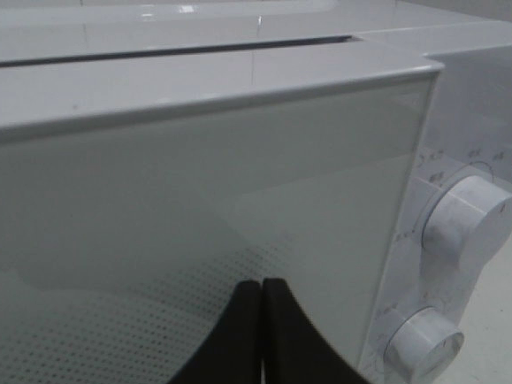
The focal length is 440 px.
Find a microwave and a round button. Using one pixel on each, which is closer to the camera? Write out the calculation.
Microwave: at (227, 188), depth ≈ 10.4 cm
Round button: at (469, 225), depth ≈ 16.9 cm
Depths: 10.4 < 16.9
Answer: microwave
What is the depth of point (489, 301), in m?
0.41
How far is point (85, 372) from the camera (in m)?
0.11
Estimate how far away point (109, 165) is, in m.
0.09
